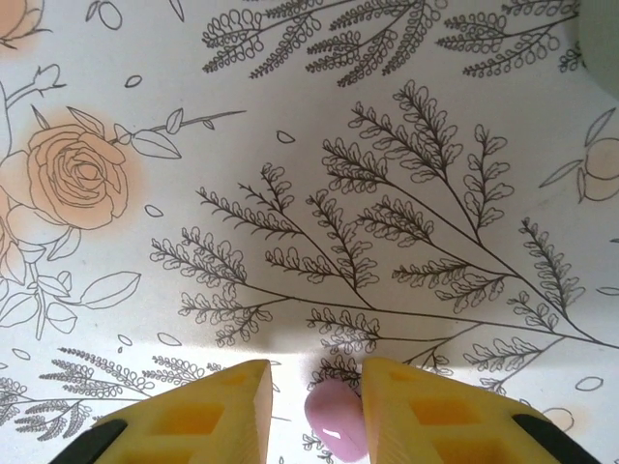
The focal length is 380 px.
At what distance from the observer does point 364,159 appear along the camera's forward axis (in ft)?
0.275

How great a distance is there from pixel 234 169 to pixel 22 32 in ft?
0.180

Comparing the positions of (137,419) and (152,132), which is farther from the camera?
(152,132)

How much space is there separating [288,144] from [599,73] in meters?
0.064

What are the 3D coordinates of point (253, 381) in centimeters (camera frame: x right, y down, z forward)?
(-1.2, 3.1, 7.8)

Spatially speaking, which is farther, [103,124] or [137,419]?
[103,124]

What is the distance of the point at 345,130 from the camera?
0.270 feet

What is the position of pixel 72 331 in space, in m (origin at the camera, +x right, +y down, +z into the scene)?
(-0.069, 0.028, 0.107)

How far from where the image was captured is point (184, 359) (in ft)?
0.347

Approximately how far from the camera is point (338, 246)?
0.091m

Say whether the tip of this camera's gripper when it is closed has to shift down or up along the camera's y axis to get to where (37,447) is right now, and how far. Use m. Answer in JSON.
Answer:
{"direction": "down", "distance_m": 0.035}

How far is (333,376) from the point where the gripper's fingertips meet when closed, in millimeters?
11

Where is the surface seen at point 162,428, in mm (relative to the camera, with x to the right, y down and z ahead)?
(-26, 34, 64)

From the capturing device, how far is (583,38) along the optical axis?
71mm

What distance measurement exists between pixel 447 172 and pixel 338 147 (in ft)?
0.080

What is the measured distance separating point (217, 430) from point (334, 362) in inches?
1.80

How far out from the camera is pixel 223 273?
96mm

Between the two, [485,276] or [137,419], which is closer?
[137,419]

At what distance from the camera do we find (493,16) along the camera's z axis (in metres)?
0.073

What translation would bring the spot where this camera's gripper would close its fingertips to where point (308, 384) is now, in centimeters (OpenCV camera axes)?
(-0.2, 0.7, 1.1)

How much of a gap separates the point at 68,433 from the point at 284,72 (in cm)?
12.9

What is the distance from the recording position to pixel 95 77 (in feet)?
0.276

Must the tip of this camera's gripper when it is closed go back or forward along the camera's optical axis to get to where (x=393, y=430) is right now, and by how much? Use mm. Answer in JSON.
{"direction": "back", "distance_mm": 31}

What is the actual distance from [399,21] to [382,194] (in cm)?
3.5

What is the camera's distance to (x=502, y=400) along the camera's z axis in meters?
0.068
